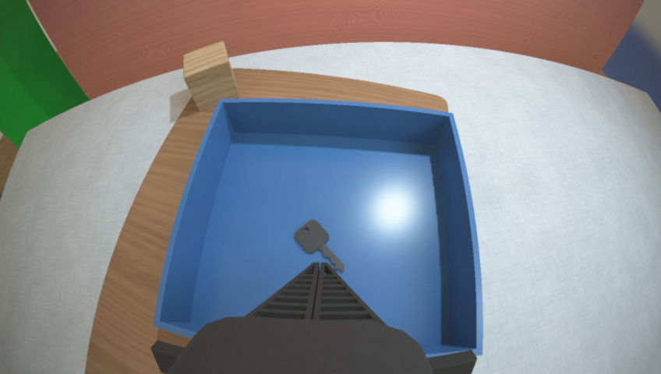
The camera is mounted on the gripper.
Query: What's the camera's distance to the key at <317, 241>?
[A] 8 inches
[B] 13 inches
Result: A
Query: Give me the direct distance from the point at <467, 164> to the key at <317, 241>.
[A] 4 inches
[B] 7 inches
[C] 2 inches
Result: B
Query: Distance of the block at <210, 75> from the lens?
[A] 21 inches
[B] 5 inches
[C] 10 inches
[D] 45 inches
Result: C
Query: Please report the distance between the lens and the tray at <341, 183>.
[A] 5 inches
[B] 17 inches
[C] 9 inches
Result: C
Query: Distance of the point at <362, 24> from the lens?
[A] 5 inches
[B] 46 inches
[C] 22 inches
[D] 10 inches
Result: C
Query: Which is nearest the camera out of the point at <270, 5> and the point at <298, 122>?
[A] the point at <270, 5>
[B] the point at <298, 122>
Result: B
